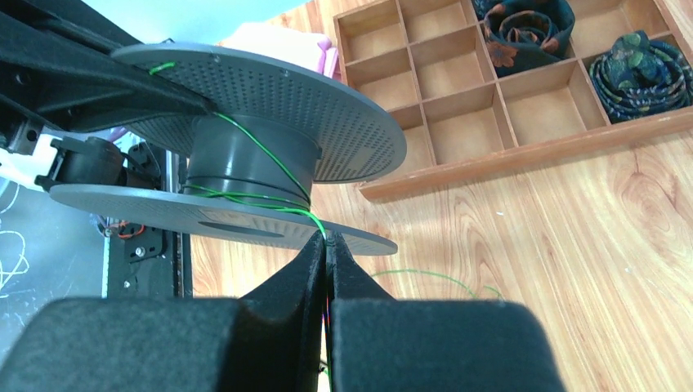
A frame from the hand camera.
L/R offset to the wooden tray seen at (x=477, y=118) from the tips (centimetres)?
The off-center distance of the wooden tray seen at (x=477, y=118) from the gripper centerline is 16.9 centimetres right.

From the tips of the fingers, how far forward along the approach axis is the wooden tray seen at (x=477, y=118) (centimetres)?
For the fingertips to be even with the wooden tray seen at (x=477, y=118), the arm must advance 26.6 centimetres.

